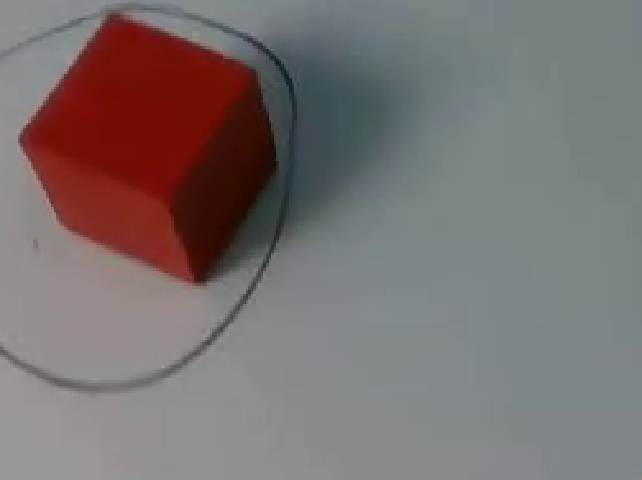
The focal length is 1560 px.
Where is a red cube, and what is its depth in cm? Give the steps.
Position in the image: (147, 146)
Edge pixels: (52, 95), (256, 196)
Apparent size = √((256 − 52)² + (196 − 95)²) = 228 px
Real size ≈ 6.8 cm
Distance from the camera = focal length × real size ÷ apparent size = 1560 × 6.8 ÷ 228 = 46.5 cm
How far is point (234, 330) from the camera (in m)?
0.459
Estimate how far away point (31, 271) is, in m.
0.473
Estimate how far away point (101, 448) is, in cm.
44.1
